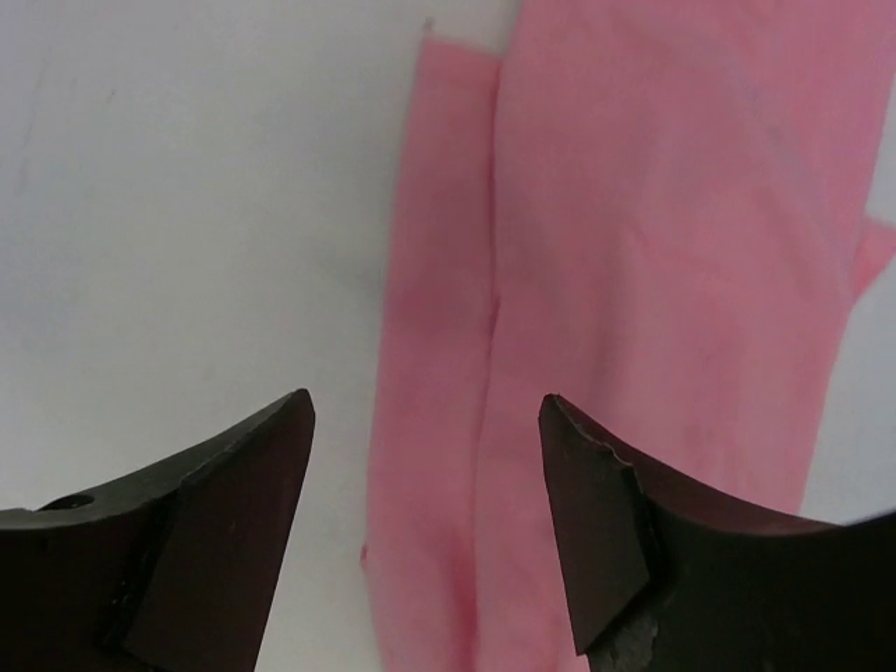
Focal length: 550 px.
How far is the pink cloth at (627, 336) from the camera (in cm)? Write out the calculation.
True span ≈ 19.3 cm
Edges: (384, 336), (840, 336)
Span in the image = 840 - 384 = 456 px
Depth = focal length * true span / span in the image = 550 * 19.3 / 456 = 23.3 cm
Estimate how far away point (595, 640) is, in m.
0.098
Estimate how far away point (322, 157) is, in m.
0.234
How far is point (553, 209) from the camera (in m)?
0.227
